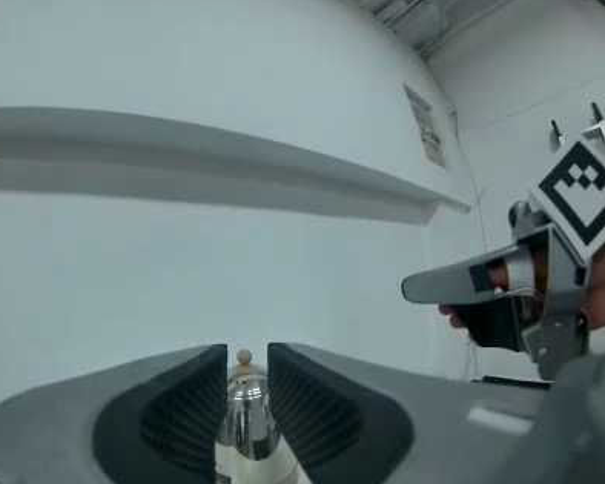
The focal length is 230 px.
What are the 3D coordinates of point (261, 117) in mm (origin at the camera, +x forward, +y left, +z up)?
(588, 101, 346)

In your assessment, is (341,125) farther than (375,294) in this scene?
No

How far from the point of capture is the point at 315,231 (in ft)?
2.82

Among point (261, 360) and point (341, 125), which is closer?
point (261, 360)

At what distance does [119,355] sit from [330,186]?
92.3 cm

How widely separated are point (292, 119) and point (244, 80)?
0.18m

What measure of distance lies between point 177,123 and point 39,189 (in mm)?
407

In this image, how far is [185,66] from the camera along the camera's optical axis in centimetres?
46.4

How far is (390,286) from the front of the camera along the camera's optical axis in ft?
3.63

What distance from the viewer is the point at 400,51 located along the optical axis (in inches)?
61.79

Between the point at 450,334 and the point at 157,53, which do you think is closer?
the point at 157,53

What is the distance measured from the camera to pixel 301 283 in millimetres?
787

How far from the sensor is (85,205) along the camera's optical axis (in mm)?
417

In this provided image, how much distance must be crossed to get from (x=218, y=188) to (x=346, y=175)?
0.52m

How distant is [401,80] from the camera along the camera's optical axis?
1.36 meters

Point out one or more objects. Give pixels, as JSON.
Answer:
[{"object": "kettle", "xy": [246, 437]}]

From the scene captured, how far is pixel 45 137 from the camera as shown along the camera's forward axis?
0.33 m

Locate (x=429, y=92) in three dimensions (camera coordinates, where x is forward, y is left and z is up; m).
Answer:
(1.718, -1.120, 1.225)
